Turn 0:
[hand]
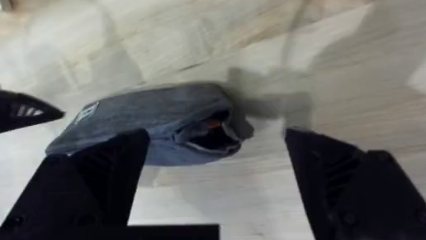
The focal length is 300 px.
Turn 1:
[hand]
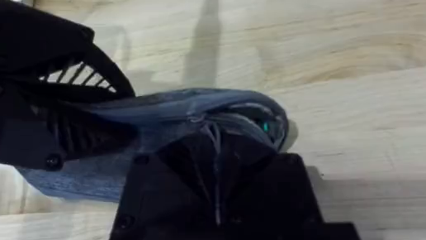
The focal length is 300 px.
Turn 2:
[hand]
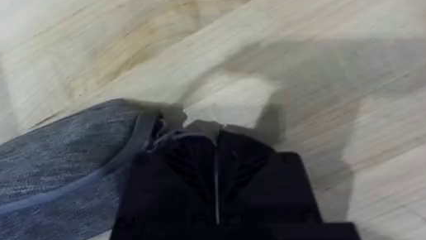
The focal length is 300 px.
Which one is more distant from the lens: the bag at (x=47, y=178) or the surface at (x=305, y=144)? It would be the surface at (x=305, y=144).
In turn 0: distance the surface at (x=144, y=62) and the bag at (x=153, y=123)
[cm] It comes to 11.7cm.
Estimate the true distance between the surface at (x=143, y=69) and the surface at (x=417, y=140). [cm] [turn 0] 29.6cm or so.
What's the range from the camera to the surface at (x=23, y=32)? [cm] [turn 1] The depth is 16.3cm.
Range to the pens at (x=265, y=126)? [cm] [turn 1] About 21.0cm.
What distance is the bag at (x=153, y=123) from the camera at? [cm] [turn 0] 27.7cm, roughly.
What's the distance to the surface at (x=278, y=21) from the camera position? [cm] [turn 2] The depth is 20.7cm.
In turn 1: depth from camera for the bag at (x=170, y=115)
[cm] I'd estimate 20.0cm.
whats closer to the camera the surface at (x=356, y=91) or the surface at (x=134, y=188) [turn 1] I'd say the surface at (x=134, y=188).
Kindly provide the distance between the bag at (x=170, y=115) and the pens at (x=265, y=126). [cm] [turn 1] Straight line: 6.6cm.
